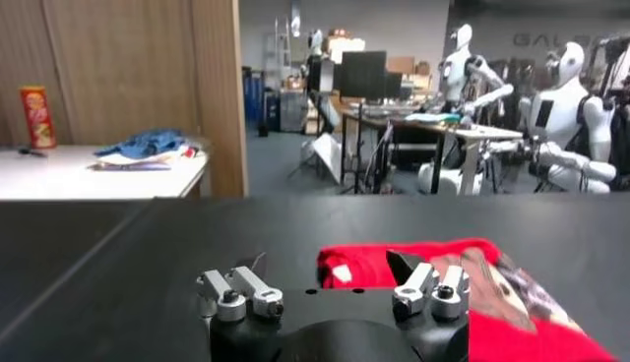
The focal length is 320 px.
Out of the point at [96, 252] and the point at [560, 116], closest to the camera is the point at [96, 252].
The front-to-back separation from the point at [58, 342] back to the point at [204, 186] is ninety-three centimetres.
The distance from the camera to the point at [597, 165] is one hundred fifty-nine centimetres.
Checking the point at [421, 190] against the point at [598, 278], the farther from the camera turns out to be the point at [421, 190].
The point at [597, 165] and the point at [421, 190] are one hundred sixty-seven centimetres apart.
